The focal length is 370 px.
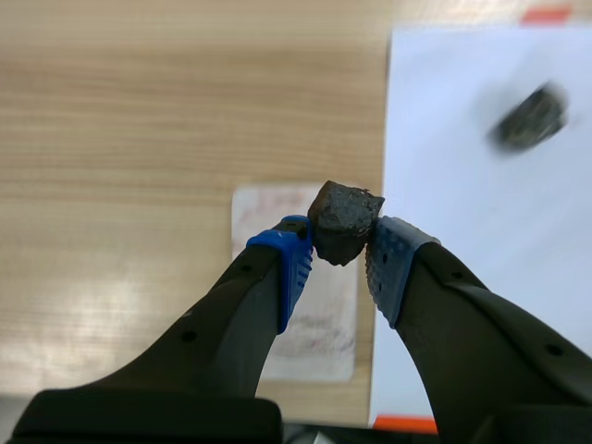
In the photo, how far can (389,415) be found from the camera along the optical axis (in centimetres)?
19.7

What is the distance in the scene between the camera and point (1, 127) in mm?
195

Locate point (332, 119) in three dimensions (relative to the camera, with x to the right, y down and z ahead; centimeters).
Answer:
(1.6, -5.4, 17.9)

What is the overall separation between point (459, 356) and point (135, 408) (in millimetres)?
71

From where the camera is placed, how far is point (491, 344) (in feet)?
0.244

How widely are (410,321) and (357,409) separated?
4.47 inches

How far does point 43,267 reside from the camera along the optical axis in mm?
204

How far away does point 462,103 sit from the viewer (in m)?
0.172

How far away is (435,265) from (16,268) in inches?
8.94

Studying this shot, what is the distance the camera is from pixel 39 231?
7.94 inches

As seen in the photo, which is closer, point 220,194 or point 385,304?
point 385,304

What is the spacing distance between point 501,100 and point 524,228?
63 millimetres

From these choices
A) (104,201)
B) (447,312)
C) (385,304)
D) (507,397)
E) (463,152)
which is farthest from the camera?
(104,201)

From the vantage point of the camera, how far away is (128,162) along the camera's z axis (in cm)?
19.1

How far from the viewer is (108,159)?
0.630ft

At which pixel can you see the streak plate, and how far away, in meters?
(326, 325), 0.180 meters

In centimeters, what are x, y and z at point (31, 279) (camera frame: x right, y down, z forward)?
(-15.3, 2.9, 20.6)

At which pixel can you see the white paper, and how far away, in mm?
(481, 185), 176 mm
